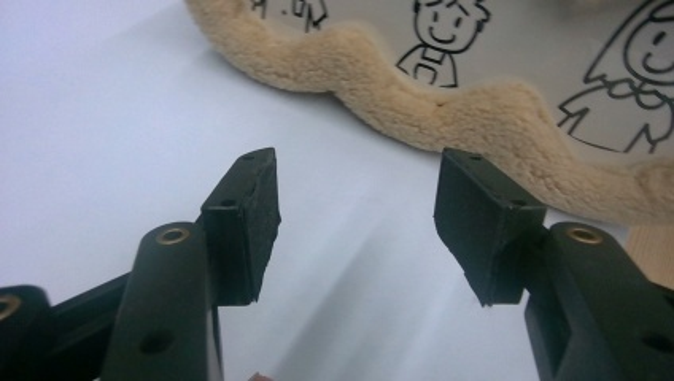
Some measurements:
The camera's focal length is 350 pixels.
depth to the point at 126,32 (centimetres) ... 22.5
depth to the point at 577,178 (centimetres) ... 16.1
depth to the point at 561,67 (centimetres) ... 14.8
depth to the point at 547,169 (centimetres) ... 16.1
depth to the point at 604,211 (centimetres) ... 16.3
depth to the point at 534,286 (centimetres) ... 7.1
